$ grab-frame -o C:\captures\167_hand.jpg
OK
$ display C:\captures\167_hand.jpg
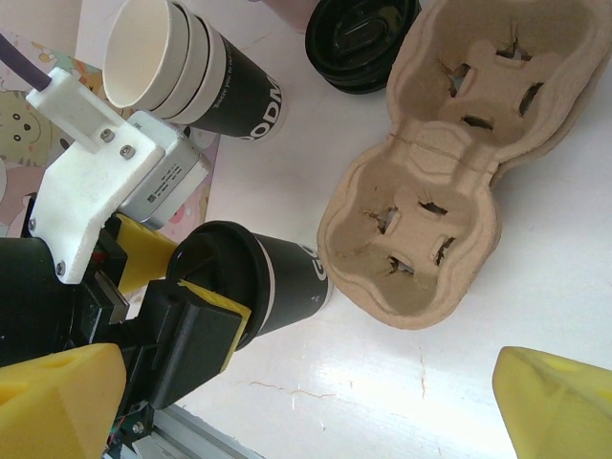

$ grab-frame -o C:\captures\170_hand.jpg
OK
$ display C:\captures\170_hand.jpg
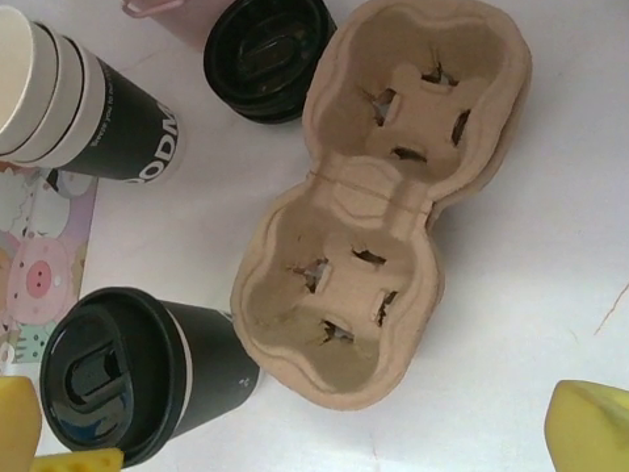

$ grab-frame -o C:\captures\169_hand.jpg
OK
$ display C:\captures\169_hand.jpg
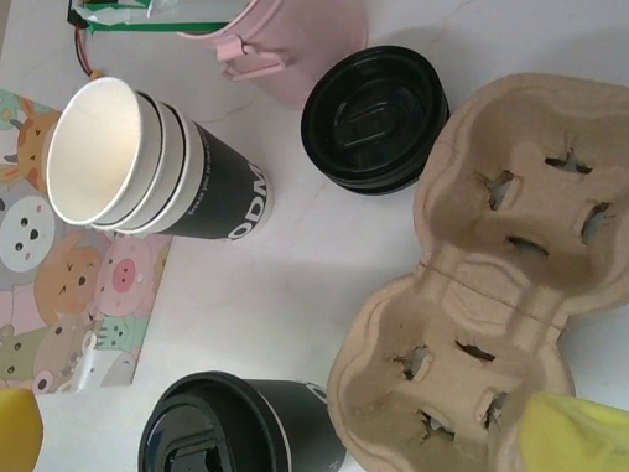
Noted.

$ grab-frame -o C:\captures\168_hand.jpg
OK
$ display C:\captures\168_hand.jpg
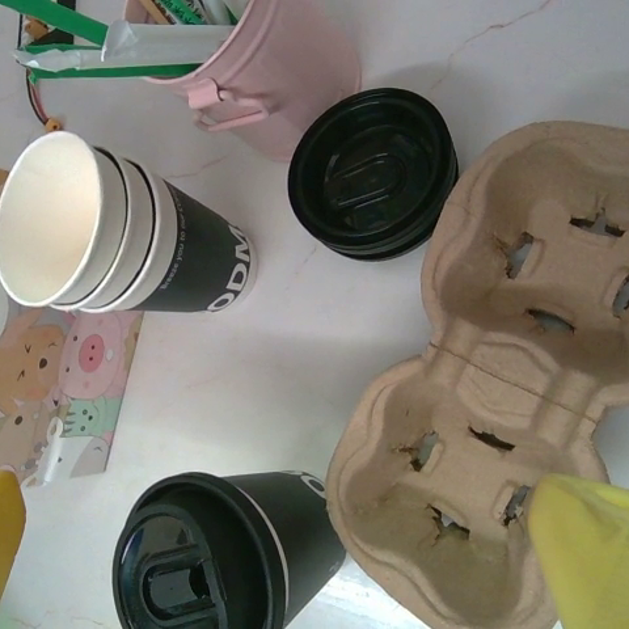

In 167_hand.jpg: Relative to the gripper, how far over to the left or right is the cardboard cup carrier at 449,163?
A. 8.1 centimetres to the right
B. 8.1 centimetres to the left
A
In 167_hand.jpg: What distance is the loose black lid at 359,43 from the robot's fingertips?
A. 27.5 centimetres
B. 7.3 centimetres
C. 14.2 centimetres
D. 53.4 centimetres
A
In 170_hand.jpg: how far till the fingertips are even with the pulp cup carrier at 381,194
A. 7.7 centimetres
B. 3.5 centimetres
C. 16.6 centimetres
C
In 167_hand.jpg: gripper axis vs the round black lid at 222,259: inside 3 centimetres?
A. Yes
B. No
B
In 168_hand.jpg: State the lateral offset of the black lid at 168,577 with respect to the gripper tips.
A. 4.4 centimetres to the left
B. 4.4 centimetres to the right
A
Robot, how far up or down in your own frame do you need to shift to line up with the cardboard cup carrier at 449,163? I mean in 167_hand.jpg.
0.9 centimetres up
